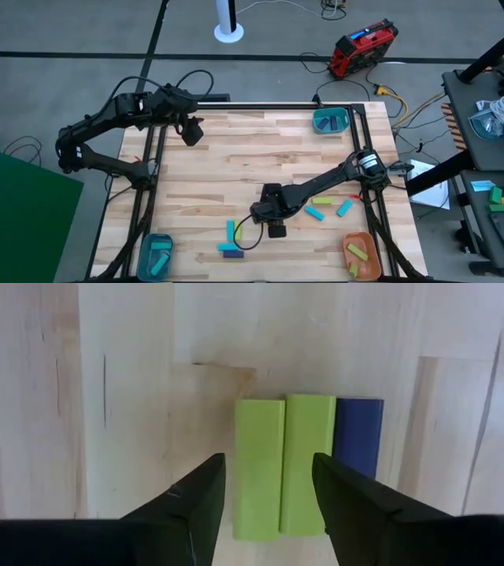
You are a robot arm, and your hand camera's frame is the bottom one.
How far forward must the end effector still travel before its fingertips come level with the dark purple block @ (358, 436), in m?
0.025
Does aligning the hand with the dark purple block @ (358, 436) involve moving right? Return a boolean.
true
